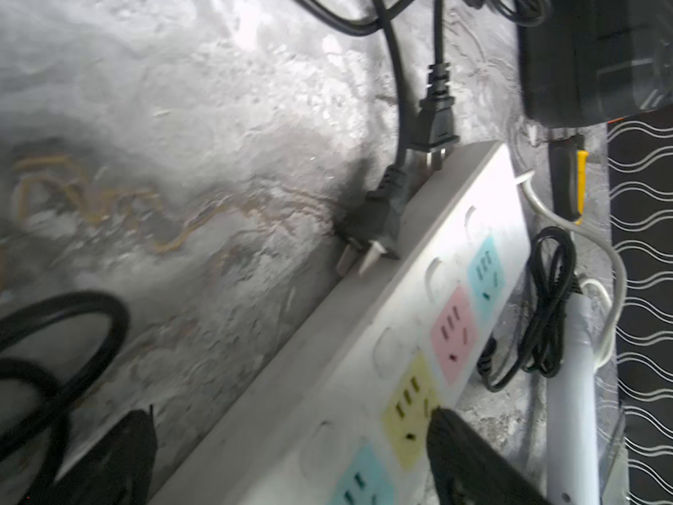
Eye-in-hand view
(1) If someone viewed this photo upside down, would the white power strip @ column 298, row 487 look lower than the plug @ column 369, row 228 to them?
Solution: no
(2) If the photo is rotated 90 degrees clockwise, which ends up farther right: the white power strip @ column 298, row 487 or the plug @ column 369, row 228?
Solution: the plug
